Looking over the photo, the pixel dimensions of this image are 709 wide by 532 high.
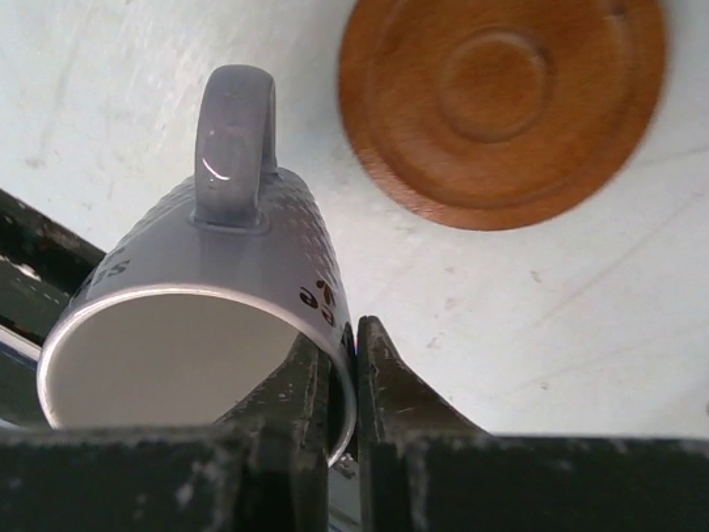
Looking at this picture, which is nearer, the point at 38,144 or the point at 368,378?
the point at 368,378

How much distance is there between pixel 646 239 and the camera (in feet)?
0.738

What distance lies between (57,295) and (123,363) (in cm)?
16.7

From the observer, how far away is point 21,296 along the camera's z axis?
28.5 cm

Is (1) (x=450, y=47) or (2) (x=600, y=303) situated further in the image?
(2) (x=600, y=303)

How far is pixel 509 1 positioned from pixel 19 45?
0.185 meters

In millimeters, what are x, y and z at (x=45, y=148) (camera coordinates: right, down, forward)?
(-133, -51, 239)

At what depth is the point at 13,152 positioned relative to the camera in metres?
0.242

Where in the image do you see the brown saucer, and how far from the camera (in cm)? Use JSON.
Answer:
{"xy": [501, 80], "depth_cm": 19.5}

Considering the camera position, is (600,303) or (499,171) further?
(600,303)

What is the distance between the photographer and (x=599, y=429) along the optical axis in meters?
0.282

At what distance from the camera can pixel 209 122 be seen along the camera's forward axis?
0.360 feet

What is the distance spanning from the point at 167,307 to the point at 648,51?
16.7 cm

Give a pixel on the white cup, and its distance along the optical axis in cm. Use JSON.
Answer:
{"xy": [206, 316], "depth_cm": 15.6}

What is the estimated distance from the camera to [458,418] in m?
0.084

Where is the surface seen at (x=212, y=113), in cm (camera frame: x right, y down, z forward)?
(-2.8, -3.0, 11.0)

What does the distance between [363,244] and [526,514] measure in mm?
213

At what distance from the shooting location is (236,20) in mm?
200

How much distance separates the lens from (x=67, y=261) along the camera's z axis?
0.275 meters
